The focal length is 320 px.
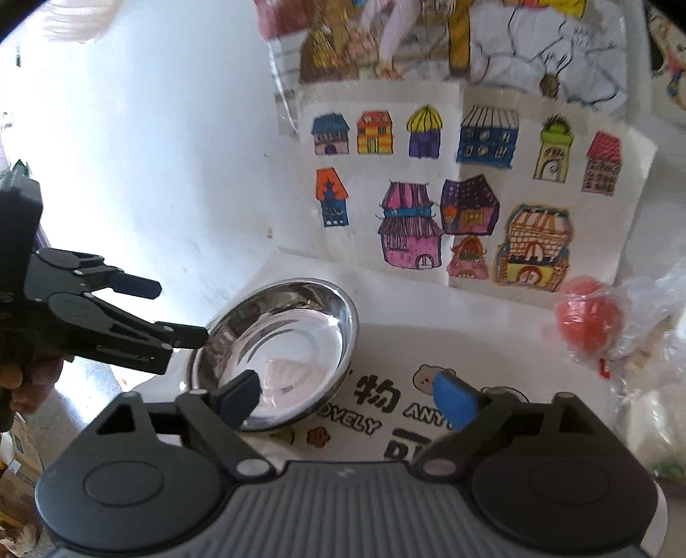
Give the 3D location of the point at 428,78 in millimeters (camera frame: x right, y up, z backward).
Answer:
(74, 200, -233)

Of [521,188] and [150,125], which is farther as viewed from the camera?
[150,125]

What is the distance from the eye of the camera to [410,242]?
35.7cm

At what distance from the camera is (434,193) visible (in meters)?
0.302

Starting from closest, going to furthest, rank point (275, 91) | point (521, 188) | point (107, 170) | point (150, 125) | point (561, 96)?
point (561, 96) < point (521, 188) < point (275, 91) < point (150, 125) < point (107, 170)

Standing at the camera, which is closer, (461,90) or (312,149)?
(461,90)

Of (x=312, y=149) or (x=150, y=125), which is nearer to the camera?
(x=312, y=149)

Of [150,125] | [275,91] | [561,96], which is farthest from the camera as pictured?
[150,125]

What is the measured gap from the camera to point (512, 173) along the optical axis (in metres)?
0.254

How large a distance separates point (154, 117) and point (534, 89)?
56.1 centimetres

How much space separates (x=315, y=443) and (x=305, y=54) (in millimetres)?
374

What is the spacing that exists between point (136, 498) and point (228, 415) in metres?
0.058

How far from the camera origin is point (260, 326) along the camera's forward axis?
0.324 metres

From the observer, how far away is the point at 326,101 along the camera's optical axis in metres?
0.291

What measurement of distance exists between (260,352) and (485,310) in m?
0.240

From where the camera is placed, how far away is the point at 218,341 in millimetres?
308

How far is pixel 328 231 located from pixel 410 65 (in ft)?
0.759

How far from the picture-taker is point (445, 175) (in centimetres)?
28.5

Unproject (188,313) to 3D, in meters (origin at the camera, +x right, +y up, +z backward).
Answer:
(-0.442, -0.042, -0.805)

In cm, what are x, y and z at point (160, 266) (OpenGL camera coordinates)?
(-48.6, 8.3, -72.4)

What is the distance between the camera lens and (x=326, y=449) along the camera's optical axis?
0.748ft

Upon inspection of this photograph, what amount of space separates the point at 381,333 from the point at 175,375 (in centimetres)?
22.4

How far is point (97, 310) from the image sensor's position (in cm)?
14.9
